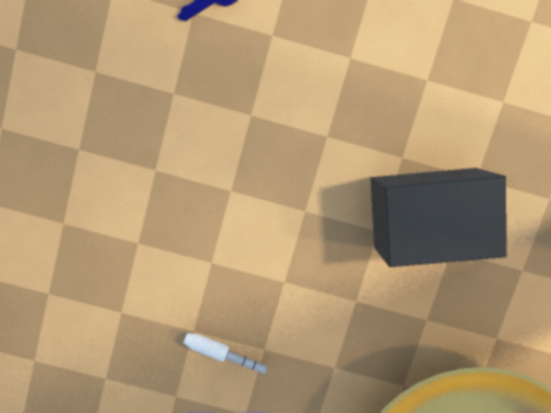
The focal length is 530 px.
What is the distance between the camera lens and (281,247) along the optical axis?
1.145ft

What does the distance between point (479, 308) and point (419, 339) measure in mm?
45

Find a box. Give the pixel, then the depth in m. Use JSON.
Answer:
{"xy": [439, 217], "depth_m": 0.300}

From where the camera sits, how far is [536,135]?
1.108 feet

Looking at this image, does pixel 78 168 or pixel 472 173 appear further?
pixel 78 168

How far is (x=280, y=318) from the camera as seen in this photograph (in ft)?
1.174

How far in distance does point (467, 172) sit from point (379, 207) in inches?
2.29

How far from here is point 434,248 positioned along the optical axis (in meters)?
0.303

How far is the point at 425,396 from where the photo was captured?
0.359 meters

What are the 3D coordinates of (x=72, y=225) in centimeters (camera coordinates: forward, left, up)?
(34.5, 13.4, -1.3)

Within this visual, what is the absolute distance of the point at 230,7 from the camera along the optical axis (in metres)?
0.321

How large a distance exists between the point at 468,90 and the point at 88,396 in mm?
328

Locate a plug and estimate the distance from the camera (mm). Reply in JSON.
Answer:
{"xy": [222, 352], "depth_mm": 351}

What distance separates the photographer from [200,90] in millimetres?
330

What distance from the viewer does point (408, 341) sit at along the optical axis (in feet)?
1.187

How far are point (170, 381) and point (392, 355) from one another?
0.508 feet

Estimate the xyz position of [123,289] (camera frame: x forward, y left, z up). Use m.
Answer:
(0.353, 0.103, -0.056)
